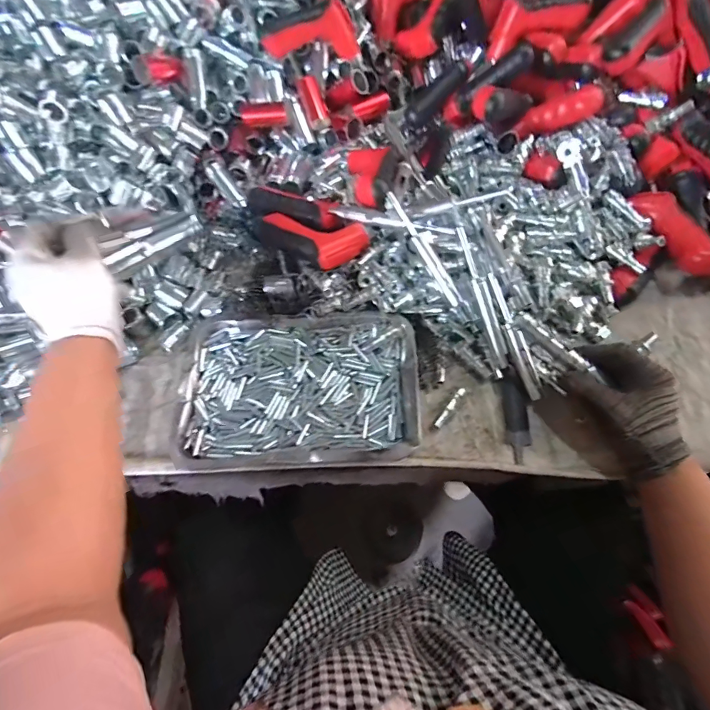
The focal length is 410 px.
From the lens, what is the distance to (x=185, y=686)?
487 mm

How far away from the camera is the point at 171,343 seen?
1.601 ft

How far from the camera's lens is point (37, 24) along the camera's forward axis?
20.35 inches

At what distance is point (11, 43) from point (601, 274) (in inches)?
30.75

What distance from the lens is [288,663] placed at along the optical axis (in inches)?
17.55

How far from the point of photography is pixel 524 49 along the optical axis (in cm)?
53.6

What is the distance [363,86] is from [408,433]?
1.556ft

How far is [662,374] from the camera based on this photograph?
37.2cm

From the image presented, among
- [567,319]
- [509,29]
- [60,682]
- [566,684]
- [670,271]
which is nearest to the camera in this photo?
[60,682]

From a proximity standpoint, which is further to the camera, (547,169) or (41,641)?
(547,169)

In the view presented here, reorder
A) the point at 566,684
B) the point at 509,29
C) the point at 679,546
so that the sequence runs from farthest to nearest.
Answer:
1. the point at 509,29
2. the point at 679,546
3. the point at 566,684

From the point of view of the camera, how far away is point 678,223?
47.6 cm

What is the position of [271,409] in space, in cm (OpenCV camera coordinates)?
(-9.0, 5.9, 44.4)

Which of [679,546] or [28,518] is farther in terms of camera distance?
[679,546]

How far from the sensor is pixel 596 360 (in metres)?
0.405

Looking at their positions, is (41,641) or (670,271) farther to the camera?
(670,271)

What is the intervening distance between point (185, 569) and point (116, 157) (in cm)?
54.5

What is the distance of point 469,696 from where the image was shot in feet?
0.731

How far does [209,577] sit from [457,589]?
0.330m

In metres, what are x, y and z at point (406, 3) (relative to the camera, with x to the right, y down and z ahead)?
(0.078, -0.535, 0.622)

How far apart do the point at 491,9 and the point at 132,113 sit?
53.4cm

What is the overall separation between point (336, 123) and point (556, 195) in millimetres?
321

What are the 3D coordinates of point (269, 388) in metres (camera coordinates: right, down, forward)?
(-0.095, 0.037, 0.454)
